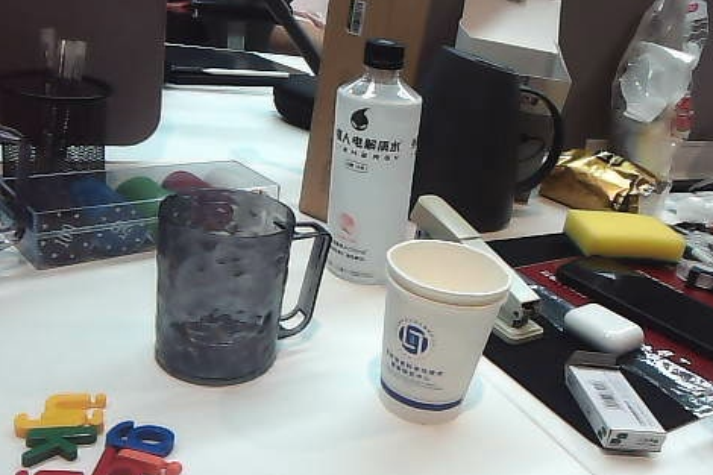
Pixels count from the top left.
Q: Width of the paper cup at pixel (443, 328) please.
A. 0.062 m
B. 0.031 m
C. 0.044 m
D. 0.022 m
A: A
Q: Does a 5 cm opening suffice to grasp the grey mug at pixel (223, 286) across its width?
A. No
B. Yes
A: A
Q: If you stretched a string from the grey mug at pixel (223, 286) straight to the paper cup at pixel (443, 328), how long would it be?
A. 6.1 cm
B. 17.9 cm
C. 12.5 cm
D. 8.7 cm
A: C
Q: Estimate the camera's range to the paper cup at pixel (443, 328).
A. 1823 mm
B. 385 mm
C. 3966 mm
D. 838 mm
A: B
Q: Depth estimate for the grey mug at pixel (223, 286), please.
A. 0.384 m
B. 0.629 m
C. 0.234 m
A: A
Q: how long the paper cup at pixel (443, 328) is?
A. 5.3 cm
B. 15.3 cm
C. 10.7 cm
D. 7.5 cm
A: C
